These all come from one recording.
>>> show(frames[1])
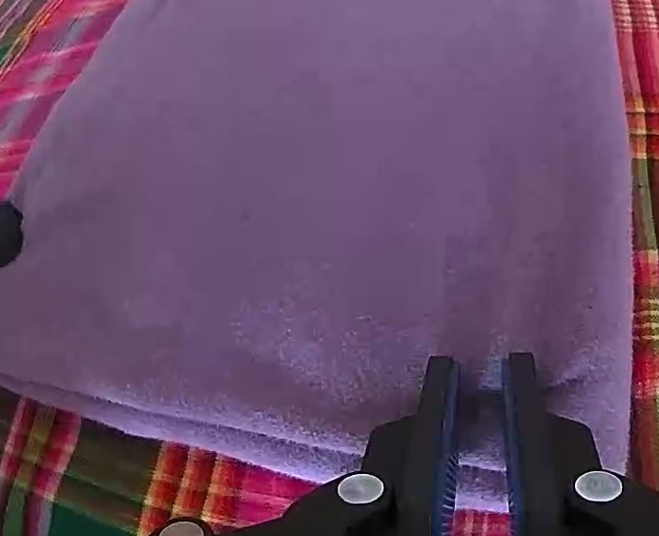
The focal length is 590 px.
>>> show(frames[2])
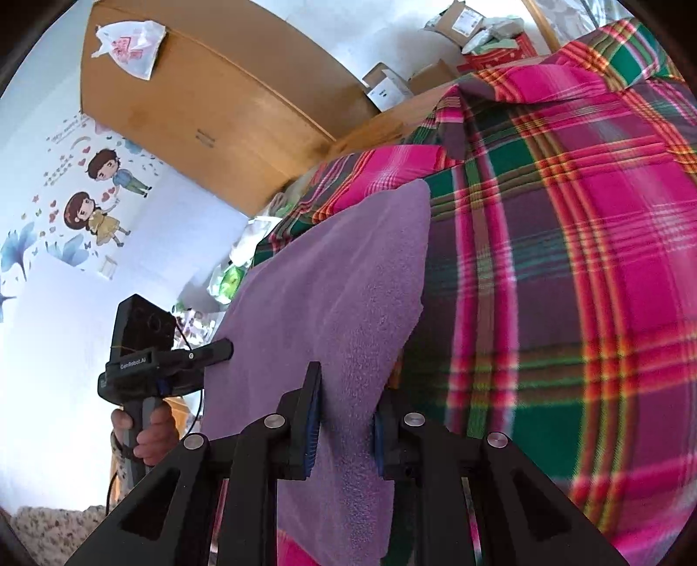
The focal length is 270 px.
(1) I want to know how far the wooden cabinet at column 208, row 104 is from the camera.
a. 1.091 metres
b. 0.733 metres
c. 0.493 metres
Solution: b
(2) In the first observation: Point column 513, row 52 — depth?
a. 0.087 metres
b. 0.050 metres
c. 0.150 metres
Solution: c
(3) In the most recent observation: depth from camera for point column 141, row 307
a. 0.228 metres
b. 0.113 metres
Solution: a
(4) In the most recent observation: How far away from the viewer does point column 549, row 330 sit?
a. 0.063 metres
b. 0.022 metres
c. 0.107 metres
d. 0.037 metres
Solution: c
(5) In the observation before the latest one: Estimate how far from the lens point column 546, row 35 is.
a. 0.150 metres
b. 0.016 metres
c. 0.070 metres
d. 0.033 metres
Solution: a
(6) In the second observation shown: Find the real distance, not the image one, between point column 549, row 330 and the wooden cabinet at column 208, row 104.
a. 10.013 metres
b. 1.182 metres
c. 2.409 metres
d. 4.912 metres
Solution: b
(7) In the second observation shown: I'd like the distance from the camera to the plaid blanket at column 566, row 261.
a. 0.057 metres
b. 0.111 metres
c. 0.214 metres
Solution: b
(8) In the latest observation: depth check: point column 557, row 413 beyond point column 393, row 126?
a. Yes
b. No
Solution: b
